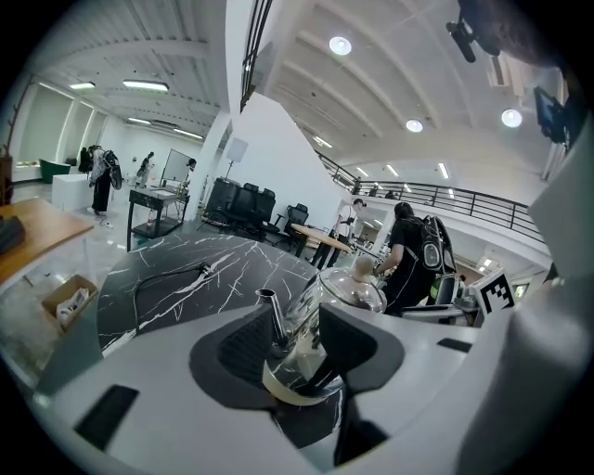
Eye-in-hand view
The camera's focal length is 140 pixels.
Operator: From this vantage point, how far off is the surface at (181, 148) in feet? Digits only.
Robot: 13
Operator: From this vantage point, how far off is the surface at (223, 224) in feet? Digits only.
Robot: 9
Operator: From this vantage point, how far off is the surface at (407, 198) in feet? Digits only.
Robot: 16
Operator: From this vantage point, how far off is the surface at (277, 204) in feet? Digits only.
Robot: 13
Operator: From this vantage point, how far off is the surface at (324, 134) in feet? Digits only.
Robot: 22
Operator: From this vantage point, how far off is the surface at (316, 128) in feet? Digits only.
Robot: 22
Operator: The surface at (290, 258) is less than 4ft from camera, true?
Robot: Yes.
